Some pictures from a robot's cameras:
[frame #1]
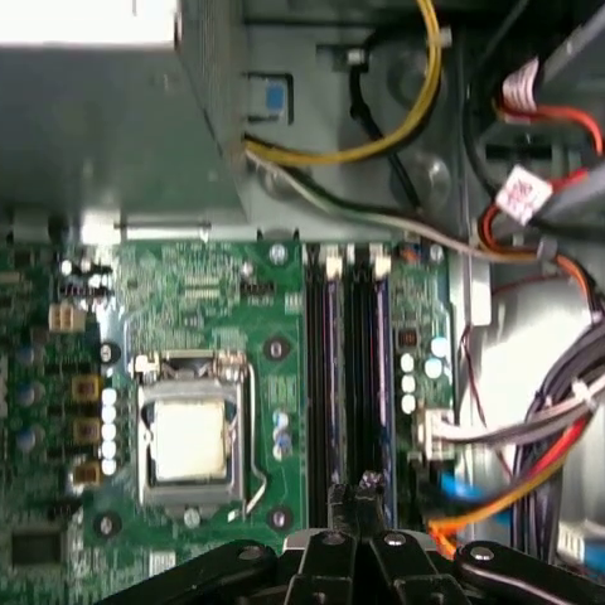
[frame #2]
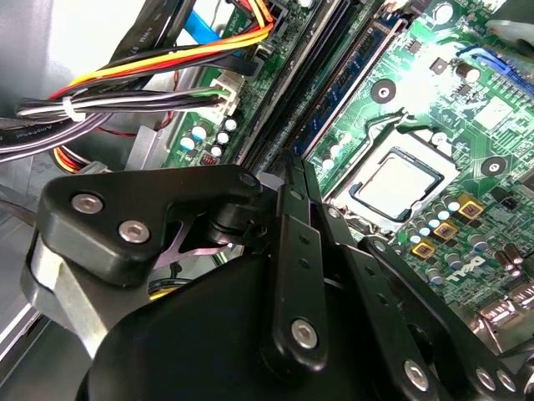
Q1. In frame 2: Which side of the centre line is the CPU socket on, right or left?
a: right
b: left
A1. a

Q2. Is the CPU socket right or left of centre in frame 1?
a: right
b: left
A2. b

